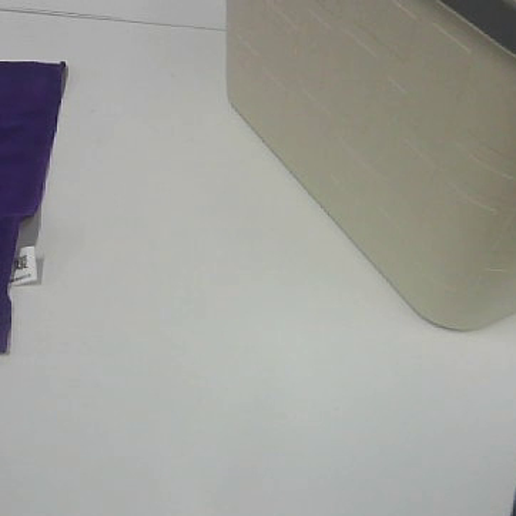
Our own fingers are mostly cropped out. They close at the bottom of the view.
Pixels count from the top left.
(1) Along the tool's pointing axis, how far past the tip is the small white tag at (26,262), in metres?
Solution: 0.352 m
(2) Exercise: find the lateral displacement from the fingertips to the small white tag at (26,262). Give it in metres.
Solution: left by 0.133 m
